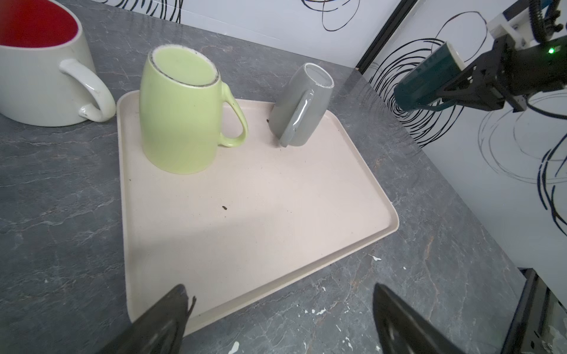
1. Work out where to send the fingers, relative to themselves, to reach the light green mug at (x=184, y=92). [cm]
8.3 centimetres left, then 7.3 centimetres up, then 11.9 centimetres forward
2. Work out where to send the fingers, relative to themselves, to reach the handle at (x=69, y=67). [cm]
18.3 centimetres left, then 9.2 centimetres up, then 13.1 centimetres forward
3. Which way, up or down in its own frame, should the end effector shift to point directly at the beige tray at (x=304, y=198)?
Down
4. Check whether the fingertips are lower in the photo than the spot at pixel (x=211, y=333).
No
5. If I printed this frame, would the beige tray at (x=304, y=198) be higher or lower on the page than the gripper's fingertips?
Higher
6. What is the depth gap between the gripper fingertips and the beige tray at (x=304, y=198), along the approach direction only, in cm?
~18.9 centimetres
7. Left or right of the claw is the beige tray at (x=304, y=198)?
Right
